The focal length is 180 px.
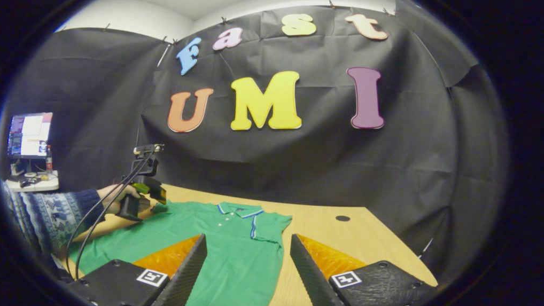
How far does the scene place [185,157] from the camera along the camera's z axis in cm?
87.5

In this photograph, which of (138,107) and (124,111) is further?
(138,107)

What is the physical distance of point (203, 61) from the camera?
92.4 centimetres

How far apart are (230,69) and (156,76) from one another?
67.6cm

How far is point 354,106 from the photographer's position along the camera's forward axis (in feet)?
2.052

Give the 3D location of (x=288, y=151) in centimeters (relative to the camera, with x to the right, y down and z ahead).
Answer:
(7.3, -0.8, 73.4)

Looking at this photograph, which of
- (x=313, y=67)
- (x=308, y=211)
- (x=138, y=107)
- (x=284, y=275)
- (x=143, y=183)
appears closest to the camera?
(x=284, y=275)

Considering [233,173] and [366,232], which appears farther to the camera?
[233,173]

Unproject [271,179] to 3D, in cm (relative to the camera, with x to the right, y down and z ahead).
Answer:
(-0.2, 13.5, 77.0)

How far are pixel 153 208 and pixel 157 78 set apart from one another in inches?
43.55

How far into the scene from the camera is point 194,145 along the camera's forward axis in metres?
0.860

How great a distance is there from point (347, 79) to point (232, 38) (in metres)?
0.793

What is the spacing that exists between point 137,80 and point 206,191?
1059 millimetres

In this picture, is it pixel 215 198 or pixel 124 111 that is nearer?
pixel 215 198

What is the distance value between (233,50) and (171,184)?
1034 millimetres

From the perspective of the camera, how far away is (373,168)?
0.627 m

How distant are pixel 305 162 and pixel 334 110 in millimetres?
280

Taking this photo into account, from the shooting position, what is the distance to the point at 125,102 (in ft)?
2.574

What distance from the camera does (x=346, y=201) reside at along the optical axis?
2.216ft

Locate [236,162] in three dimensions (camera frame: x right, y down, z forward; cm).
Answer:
(-17.0, 4.9, 80.4)

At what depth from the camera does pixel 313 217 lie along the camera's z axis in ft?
1.817

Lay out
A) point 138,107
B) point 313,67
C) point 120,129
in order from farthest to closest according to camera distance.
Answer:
point 138,107 → point 120,129 → point 313,67

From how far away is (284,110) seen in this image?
2.420 ft
